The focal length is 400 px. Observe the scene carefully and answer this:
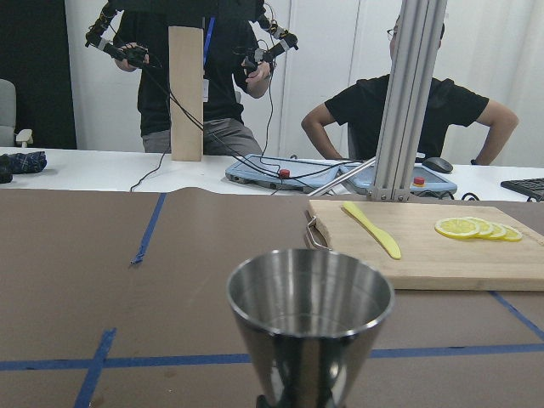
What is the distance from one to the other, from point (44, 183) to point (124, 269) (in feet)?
2.241

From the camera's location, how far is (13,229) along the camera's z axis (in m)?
0.509

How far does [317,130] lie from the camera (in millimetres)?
1787

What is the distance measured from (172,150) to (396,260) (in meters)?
0.938

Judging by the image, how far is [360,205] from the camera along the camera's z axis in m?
0.635

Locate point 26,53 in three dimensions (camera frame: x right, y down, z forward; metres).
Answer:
(-1.301, -0.811, 2.081)

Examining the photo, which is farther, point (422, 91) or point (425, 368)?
point (422, 91)

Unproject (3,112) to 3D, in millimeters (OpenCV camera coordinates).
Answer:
(-1414, -493, 2069)

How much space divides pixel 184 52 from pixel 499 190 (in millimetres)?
1032

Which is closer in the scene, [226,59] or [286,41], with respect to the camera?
[286,41]

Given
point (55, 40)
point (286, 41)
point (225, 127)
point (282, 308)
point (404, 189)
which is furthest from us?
point (55, 40)

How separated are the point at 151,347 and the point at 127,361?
0.023 metres

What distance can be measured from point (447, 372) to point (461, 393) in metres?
0.022

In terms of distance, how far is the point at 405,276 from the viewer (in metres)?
0.433

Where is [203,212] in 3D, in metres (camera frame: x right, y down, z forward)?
(-0.106, 0.010, 0.607)

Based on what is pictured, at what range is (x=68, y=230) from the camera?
518 mm

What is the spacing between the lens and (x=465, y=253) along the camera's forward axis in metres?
0.498

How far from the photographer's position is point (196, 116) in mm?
1228

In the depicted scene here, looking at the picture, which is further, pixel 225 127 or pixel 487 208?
pixel 225 127

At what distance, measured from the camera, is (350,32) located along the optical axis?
7.960 ft

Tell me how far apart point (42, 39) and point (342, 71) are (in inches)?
67.49

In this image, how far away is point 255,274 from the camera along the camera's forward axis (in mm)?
206

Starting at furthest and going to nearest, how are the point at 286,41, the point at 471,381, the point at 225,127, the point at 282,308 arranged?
the point at 225,127 > the point at 286,41 > the point at 471,381 > the point at 282,308
